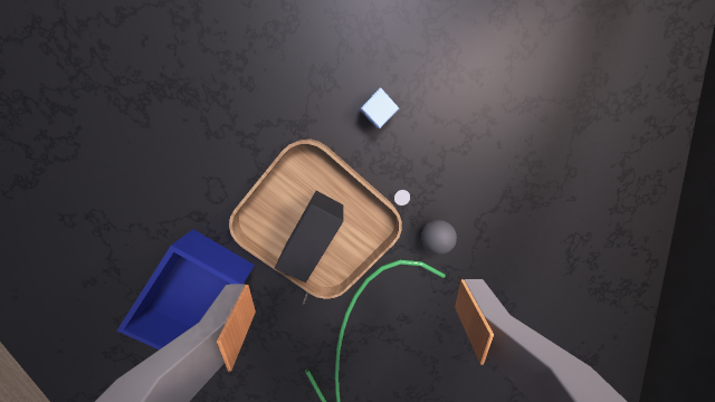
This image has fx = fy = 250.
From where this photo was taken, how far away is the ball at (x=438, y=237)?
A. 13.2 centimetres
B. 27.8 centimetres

B

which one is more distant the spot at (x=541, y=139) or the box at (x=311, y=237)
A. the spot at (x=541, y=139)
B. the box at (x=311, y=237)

A

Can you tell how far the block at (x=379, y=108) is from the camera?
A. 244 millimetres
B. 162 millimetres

A

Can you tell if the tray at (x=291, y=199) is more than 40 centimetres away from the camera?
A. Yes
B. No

B

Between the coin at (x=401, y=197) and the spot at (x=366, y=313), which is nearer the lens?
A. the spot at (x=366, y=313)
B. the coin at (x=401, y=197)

B

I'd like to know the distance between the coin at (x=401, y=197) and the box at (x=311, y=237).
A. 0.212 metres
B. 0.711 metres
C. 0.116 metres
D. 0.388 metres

C

